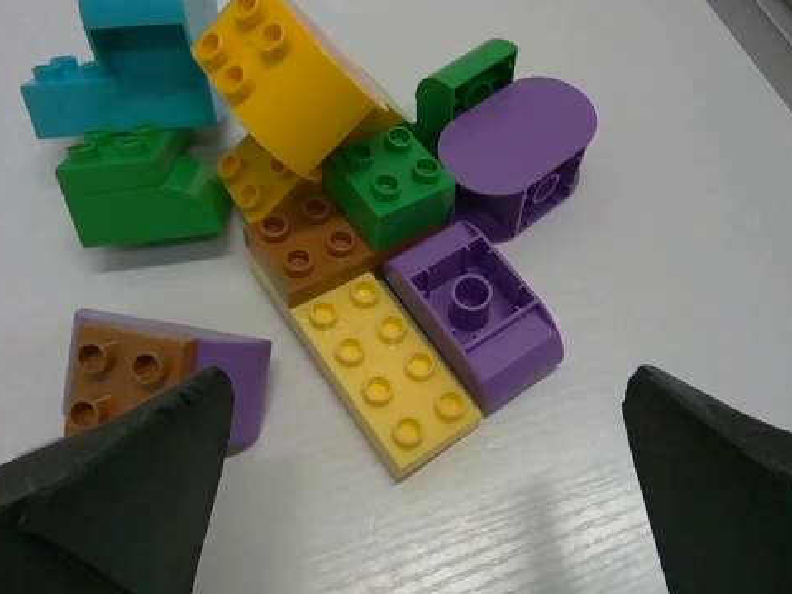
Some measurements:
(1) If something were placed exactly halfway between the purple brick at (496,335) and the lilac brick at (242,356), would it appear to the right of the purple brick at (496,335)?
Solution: No.
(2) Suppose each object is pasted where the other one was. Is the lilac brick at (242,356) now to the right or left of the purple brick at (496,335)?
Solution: Right.
